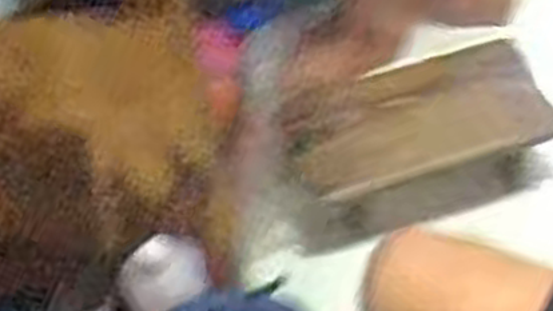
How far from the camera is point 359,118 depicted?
1395 mm

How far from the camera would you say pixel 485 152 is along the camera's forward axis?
138.7cm

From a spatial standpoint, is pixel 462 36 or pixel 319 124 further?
pixel 462 36

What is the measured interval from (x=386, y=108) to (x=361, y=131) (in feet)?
0.189

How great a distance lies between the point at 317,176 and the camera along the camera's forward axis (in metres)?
1.331

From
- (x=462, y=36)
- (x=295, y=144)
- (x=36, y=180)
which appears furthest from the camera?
(x=462, y=36)

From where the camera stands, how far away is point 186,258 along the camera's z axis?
1091 millimetres

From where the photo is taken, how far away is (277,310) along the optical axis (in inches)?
28.57

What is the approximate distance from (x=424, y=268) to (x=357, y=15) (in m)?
0.938

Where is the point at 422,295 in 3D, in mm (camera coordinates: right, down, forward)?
(99, 96, 720)

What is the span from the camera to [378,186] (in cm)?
135.2

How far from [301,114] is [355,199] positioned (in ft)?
0.429

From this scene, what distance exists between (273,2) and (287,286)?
472mm

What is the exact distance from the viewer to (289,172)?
1.321 meters

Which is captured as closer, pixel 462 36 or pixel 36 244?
pixel 36 244

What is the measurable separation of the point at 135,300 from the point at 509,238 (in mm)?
601

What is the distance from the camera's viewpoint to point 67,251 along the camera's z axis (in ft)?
3.745

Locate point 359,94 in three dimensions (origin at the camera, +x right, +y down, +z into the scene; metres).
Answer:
(0.112, -0.083, 1.416)

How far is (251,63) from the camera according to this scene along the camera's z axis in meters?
1.556

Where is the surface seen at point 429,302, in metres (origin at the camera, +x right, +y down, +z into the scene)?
(0.103, 0.099, 0.715)

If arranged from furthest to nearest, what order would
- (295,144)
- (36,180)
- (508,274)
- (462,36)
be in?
(462,36), (295,144), (36,180), (508,274)

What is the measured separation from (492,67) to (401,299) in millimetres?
773

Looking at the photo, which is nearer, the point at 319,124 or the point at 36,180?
the point at 36,180
